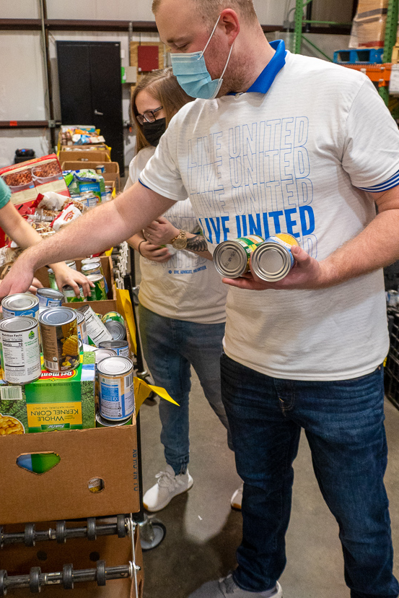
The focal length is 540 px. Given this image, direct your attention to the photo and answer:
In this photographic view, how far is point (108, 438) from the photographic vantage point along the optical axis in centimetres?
113

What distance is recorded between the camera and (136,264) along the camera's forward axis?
5988 millimetres

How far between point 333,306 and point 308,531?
1.39 metres

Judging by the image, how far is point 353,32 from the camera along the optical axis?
5.13 m

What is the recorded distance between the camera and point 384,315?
1.42 meters

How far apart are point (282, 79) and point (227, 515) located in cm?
187

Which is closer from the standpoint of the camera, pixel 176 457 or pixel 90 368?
pixel 90 368

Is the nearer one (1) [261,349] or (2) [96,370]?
(2) [96,370]

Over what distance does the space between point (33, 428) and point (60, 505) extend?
0.64 ft

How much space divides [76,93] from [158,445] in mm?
8082

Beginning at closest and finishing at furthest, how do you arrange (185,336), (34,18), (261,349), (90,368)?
(90,368) → (261,349) → (185,336) → (34,18)

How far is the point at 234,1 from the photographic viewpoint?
121 cm

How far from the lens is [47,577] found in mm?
1129

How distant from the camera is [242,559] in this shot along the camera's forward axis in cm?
185

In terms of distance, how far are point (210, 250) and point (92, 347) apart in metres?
0.46

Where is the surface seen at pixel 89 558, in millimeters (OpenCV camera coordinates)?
(-316, 746, 1572)

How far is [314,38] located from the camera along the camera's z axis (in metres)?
9.10

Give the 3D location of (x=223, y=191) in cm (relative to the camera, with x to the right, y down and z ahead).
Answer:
(6, -27, 134)

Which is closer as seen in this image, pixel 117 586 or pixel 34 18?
pixel 117 586

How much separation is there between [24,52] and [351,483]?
9.69 m

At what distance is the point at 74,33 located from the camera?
30.2 feet

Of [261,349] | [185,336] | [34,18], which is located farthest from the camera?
[34,18]

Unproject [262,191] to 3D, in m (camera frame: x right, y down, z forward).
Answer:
(0.15, -0.26, 1.27)
